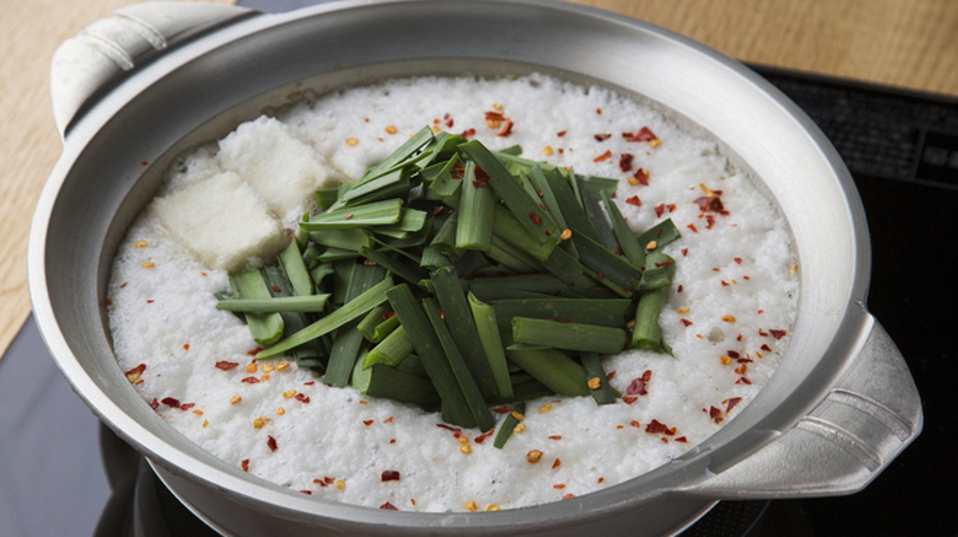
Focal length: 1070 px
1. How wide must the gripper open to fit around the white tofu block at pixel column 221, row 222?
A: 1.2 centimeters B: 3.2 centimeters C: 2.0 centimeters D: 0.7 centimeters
B
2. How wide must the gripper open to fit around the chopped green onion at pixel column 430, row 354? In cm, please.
0.7 centimeters.
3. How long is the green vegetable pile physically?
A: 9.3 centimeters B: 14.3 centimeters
B
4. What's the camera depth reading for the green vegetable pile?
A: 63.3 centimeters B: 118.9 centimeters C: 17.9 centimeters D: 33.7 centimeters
D
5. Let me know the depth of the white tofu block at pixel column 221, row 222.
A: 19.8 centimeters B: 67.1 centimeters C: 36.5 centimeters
C
